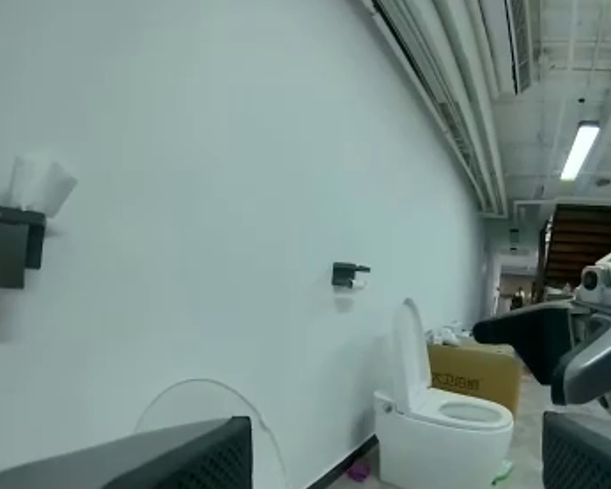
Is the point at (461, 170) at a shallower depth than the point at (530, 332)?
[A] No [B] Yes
[A] No
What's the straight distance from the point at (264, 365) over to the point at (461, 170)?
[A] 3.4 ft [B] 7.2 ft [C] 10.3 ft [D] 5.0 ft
[C] 10.3 ft
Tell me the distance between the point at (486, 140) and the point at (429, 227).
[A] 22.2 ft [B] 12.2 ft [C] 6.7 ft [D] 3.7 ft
[D] 3.7 ft
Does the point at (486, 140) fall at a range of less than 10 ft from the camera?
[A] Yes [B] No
[A] Yes
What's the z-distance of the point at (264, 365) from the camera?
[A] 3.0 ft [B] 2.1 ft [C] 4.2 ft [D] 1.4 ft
[A] 3.0 ft
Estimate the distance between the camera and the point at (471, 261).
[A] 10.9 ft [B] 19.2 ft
[A] 10.9 ft
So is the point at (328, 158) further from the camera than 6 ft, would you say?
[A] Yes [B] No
[B] No
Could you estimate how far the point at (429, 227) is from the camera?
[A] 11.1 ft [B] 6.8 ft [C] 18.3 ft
[B] 6.8 ft
